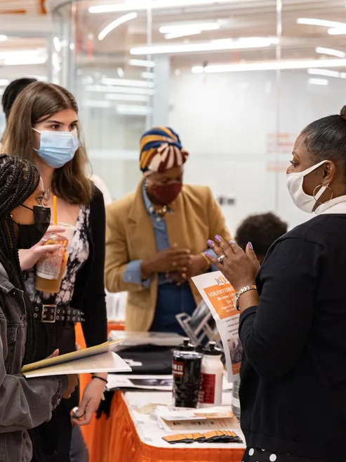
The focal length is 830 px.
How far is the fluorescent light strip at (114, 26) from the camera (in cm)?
795.7
